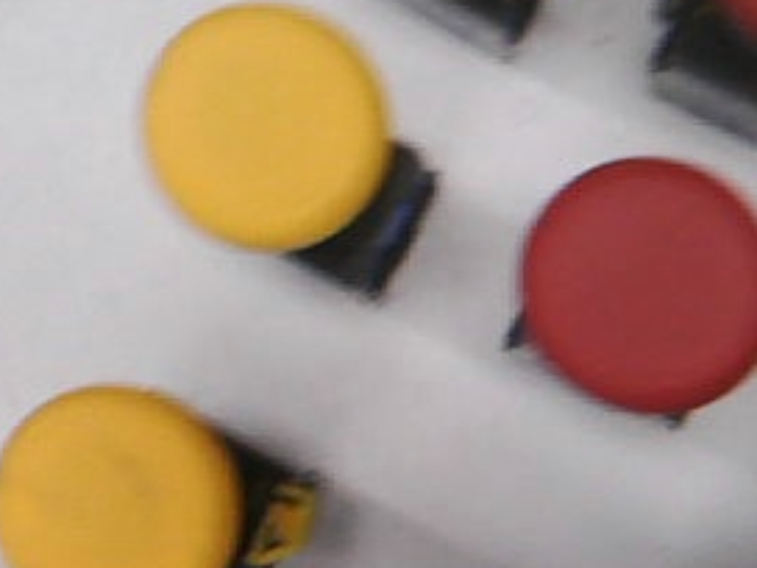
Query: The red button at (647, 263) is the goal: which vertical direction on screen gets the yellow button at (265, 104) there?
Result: down
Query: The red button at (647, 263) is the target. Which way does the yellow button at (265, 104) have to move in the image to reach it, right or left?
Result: right
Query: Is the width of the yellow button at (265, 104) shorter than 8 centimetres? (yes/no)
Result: Yes.
